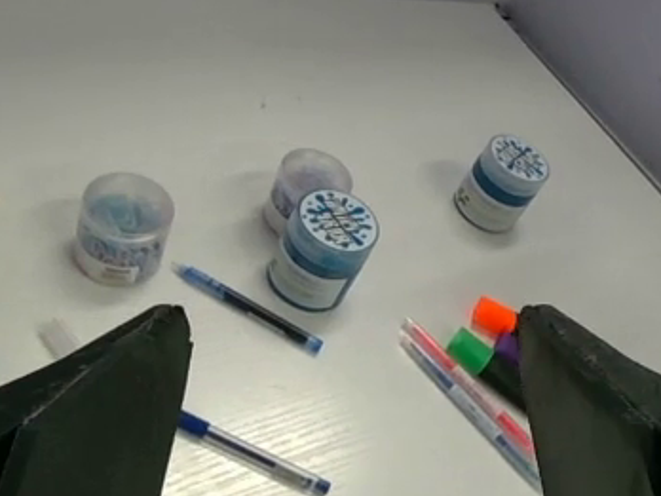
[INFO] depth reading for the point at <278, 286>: 552 mm
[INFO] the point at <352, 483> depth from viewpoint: 478 mm
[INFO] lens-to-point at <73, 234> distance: 530 mm
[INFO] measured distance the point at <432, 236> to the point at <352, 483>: 258 mm
